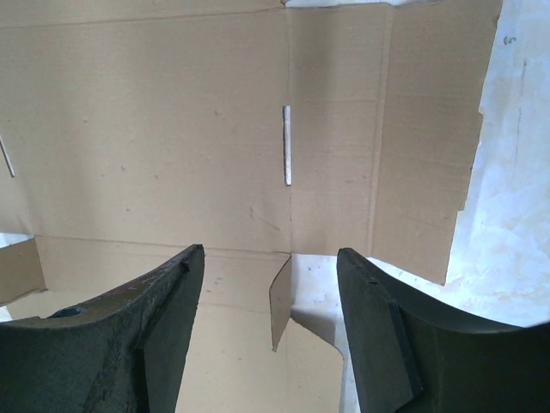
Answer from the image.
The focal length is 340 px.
Camera distance of point (522, 91) in metres?
Roughly 0.210 m.
Is the narrow slit at pixel (287, 144) nearer to the camera than point (269, 371), or the other way round?
The narrow slit at pixel (287, 144).
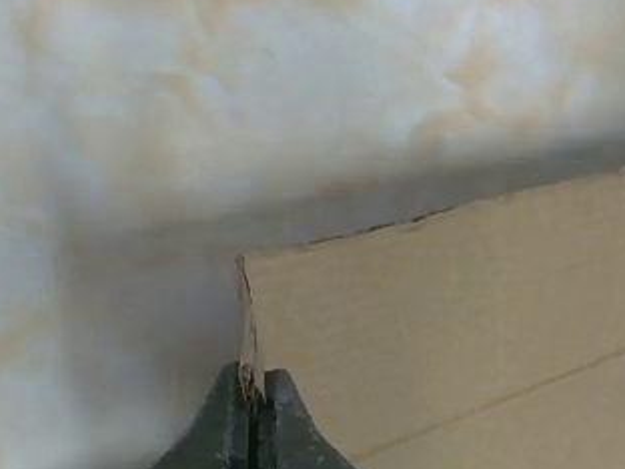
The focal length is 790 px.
Camera distance of the paper box at pixel (571, 311) in metres?
Roughly 0.233 m.
Is point (539, 35) nearer to the camera than point (325, 411), or the other way round?
Point (325, 411).
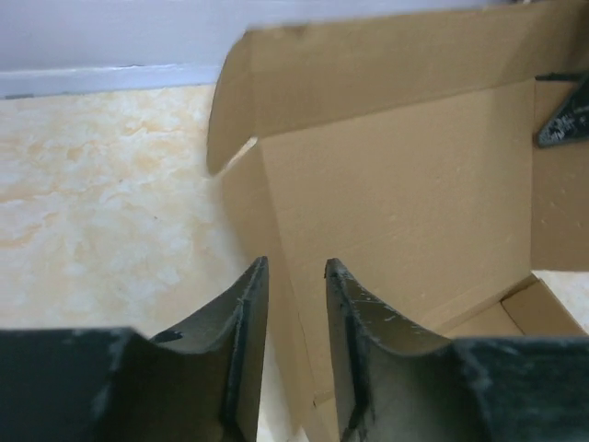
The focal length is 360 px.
Camera distance of the box at pixel (395, 184) in metres?
Roughly 0.260 m.
Is point (19, 53) nearer to the camera than point (21, 285), or the other way round?
Point (21, 285).
